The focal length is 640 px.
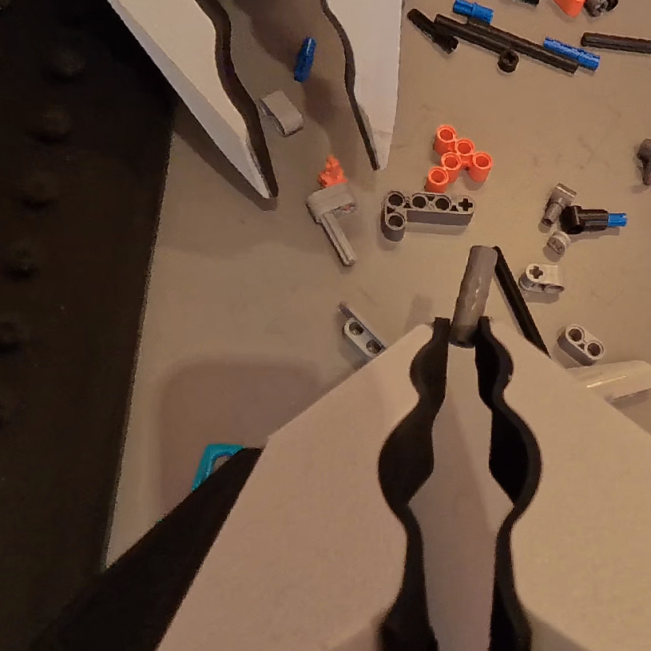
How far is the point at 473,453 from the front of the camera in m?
0.199

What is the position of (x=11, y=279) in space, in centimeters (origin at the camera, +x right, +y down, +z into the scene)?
(-8.1, -1.1, 20.0)

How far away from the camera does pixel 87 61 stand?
0.748ft

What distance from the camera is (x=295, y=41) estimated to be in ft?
0.844

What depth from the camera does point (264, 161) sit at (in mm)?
209

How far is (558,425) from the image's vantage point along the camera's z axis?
0.303 feet

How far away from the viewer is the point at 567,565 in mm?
69

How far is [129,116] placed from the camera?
22.5 centimetres

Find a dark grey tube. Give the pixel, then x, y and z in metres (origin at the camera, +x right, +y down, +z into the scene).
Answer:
[476, 290], at (0.037, -0.008, 0.148)

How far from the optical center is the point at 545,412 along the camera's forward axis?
0.314ft

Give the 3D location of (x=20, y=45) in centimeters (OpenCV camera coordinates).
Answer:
(-8.7, -8.2, 22.8)
